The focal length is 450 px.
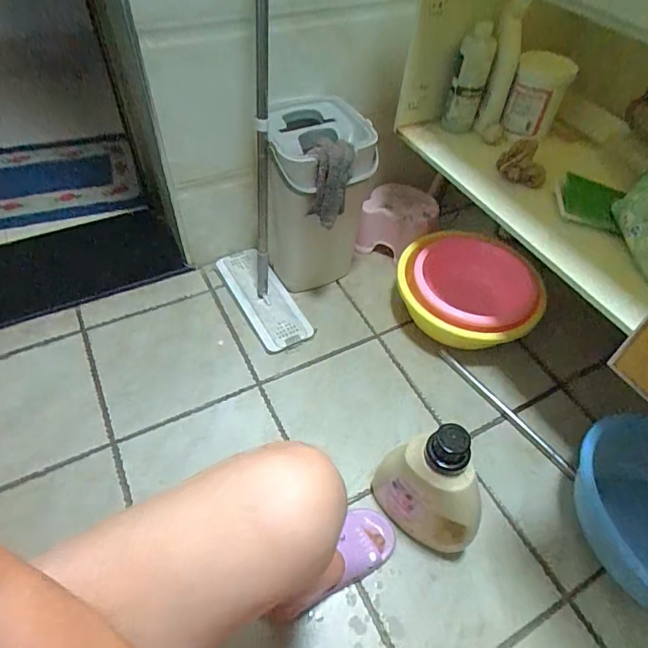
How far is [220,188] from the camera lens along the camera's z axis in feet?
3.449

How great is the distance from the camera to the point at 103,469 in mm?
823

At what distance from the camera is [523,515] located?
0.831 metres

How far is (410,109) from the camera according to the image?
917 millimetres

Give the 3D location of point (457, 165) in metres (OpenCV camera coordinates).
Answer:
(0.287, -0.340, 0.962)

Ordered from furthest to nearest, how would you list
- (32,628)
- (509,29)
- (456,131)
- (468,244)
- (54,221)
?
(54,221), (468,244), (456,131), (509,29), (32,628)

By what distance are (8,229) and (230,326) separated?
0.716 meters

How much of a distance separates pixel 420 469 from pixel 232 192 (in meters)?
0.756

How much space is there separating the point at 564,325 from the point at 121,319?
0.998 meters

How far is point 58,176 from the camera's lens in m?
1.440

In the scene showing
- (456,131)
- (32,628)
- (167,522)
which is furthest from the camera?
(456,131)

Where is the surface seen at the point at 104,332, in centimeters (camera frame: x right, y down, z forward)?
(-50.5, 2.0, 102.9)

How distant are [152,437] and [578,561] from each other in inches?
31.88

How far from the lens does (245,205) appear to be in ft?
3.554

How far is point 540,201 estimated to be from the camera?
0.848 meters

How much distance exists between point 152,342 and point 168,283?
0.174m

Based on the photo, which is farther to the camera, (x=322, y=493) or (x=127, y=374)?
(x=127, y=374)

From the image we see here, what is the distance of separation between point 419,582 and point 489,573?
121 millimetres

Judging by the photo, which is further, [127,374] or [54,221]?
[54,221]

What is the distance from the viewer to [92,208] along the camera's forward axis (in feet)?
4.087

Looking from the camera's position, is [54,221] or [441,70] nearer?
[441,70]

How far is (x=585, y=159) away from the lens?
3.348 ft

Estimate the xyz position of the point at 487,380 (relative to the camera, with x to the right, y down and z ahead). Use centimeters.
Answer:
(36.6, 12.6, 100.3)
